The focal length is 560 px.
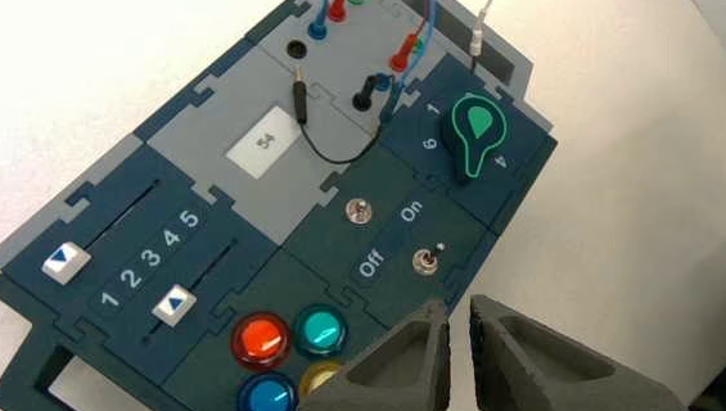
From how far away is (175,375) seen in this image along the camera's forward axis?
0.996ft

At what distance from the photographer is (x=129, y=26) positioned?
0.412 meters

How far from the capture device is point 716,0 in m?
0.625

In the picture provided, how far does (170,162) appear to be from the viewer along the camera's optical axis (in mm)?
344

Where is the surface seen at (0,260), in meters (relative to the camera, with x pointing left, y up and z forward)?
(0.184, -0.028, 0.303)

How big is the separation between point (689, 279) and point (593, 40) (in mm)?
267

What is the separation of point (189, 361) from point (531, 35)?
0.442 metres

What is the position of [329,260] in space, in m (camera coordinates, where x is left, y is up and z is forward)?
(0.019, -0.034, 0.346)

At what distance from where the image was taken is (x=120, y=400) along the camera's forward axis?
325 millimetres

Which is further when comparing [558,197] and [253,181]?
[558,197]

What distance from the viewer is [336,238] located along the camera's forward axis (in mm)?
352

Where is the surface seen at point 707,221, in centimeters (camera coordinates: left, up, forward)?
(-35.1, -1.6, 53.2)

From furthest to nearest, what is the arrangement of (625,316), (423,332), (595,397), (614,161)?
(614,161) → (625,316) → (423,332) → (595,397)

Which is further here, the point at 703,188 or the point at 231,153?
the point at 703,188

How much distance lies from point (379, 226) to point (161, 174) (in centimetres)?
13.4

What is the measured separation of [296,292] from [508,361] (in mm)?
248

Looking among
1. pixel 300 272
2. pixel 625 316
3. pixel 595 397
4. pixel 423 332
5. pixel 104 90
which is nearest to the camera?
pixel 595 397

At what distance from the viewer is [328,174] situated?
14.41 inches

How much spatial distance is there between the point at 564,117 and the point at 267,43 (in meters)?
0.296

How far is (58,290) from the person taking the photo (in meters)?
0.305

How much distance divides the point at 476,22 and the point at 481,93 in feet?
0.215

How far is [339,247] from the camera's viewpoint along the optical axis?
35.1 centimetres

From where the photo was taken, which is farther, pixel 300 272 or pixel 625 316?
pixel 625 316
